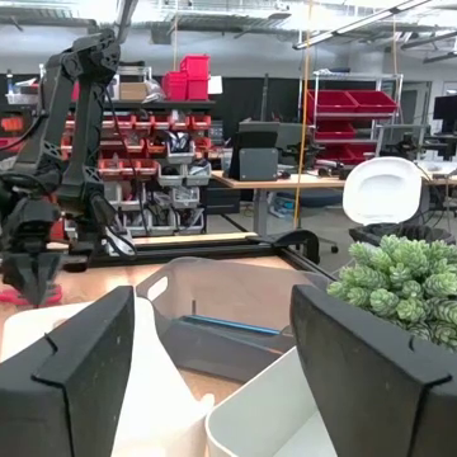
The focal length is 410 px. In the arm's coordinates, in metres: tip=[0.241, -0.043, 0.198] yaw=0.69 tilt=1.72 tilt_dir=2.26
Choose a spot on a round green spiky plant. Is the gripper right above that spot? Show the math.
Round green spiky plant: at (417, 281)
Going straight down, the gripper lands: below the image
Gap right in the image ~ 0.212 m
Gap up in the image ~ 0.250 m
Image right, in the arm's axes = (cos(yaw), sin(yaw)) = (cos(0.69), sin(0.69)) = (0.771, 0.637)
Image up, in the arm's axes = (-sin(yaw), cos(yaw)) = (-0.637, 0.771)
Move = gap right * image right + gap up * image up = 0.212 * (0.771, 0.637) + 0.250 * (-0.637, 0.771) = (0.004, 0.328) m
Goal = tip + move = (0.241, -0.043) + (0.004, 0.328) = (0.245, 0.285) m
Distance to move = sqrt(0.004**2 + 0.328**2) = 0.328 m
Lined up (within 0.02 m)? 0.328 >= 0.02, so no
